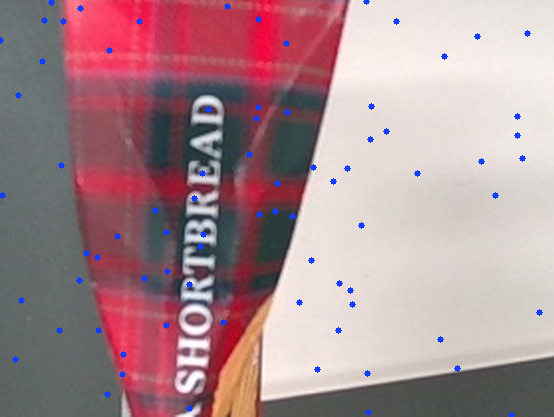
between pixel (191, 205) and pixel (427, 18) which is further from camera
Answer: pixel (427, 18)
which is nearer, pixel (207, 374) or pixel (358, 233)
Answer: pixel (207, 374)
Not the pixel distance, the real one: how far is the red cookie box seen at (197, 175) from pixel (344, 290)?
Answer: ~33.5 centimeters
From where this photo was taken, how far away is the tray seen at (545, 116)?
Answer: ~42.9 centimeters
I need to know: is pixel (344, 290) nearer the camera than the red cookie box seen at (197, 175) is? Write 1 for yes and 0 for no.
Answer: 0
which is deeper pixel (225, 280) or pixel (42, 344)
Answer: pixel (42, 344)
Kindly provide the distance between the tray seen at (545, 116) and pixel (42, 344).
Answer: ~30.3 centimeters
